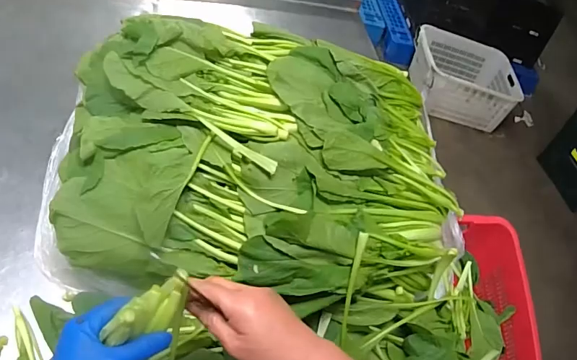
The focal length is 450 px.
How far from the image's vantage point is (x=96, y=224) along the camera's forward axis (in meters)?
0.509

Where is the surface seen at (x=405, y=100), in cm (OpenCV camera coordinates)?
(20.4, -12.7, 73.7)

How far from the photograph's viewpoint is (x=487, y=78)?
2460mm

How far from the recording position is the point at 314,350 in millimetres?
357

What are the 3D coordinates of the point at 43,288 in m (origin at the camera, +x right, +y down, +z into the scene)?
(-0.337, 0.169, 0.554)

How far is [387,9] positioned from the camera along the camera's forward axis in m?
2.576

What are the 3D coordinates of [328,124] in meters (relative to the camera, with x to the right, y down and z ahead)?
(0.056, -0.074, 0.609)

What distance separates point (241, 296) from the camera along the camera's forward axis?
1.190 ft

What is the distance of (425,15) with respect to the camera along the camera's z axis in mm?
2217

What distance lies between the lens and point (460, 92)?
84.97 inches

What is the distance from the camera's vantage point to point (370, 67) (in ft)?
2.345

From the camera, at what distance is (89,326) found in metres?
0.327
